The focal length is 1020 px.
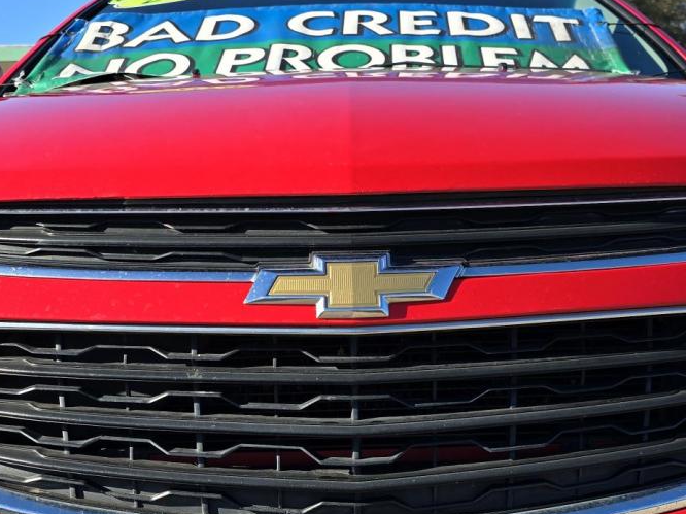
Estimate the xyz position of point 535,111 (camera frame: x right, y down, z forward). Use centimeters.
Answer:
(29, -21, 155)

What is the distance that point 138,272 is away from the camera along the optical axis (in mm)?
1342

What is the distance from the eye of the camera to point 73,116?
161 cm

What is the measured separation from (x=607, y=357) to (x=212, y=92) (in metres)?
0.81

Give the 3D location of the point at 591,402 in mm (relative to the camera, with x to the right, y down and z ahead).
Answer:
(325, 190, 1322)

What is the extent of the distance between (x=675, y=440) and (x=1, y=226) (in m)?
0.94

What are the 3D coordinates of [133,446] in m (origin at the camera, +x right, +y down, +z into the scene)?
(-0.28, 0.25, 1.35)

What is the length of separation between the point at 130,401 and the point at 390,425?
35 cm

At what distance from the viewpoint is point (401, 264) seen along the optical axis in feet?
4.35

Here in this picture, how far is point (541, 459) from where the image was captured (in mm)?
1306

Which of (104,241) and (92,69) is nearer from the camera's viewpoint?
(104,241)

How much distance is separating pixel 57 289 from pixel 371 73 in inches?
36.6

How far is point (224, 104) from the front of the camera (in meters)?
1.62

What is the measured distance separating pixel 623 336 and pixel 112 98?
0.94m

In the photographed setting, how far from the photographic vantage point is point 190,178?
1.37 m

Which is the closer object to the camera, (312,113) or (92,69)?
(312,113)

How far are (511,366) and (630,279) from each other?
192mm

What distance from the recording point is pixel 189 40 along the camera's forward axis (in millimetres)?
2500

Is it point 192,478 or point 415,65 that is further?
point 415,65

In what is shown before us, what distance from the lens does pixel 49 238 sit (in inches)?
54.6

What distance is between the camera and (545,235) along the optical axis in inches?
53.1
